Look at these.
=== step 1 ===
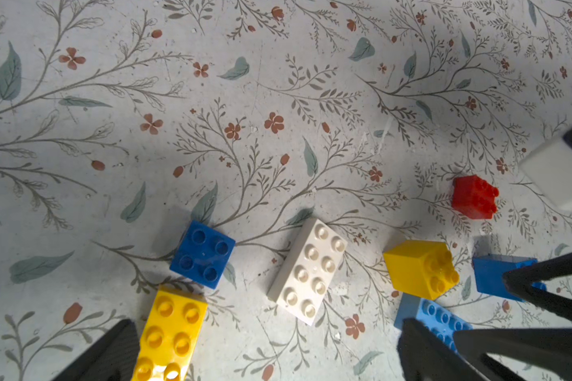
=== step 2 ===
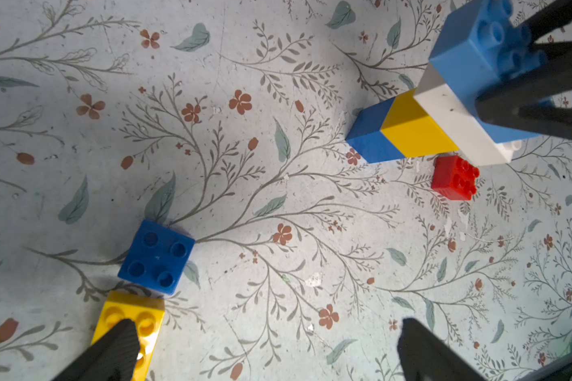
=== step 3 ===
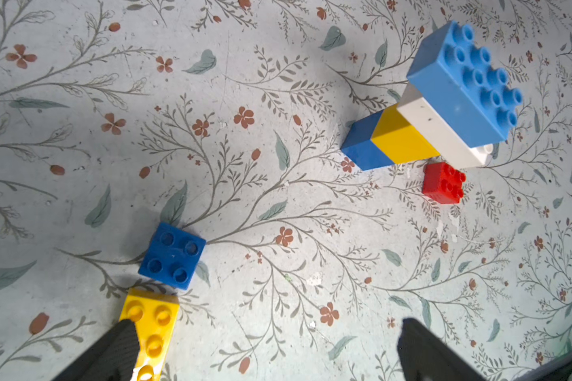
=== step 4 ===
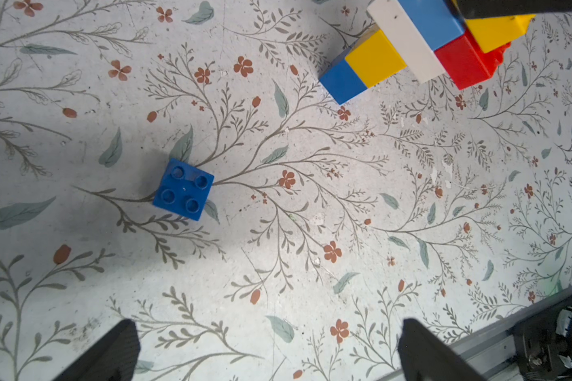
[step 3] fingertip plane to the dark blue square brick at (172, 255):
7.0 cm
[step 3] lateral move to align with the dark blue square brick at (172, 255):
5.8 cm left
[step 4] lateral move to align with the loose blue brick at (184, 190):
5.4 cm left
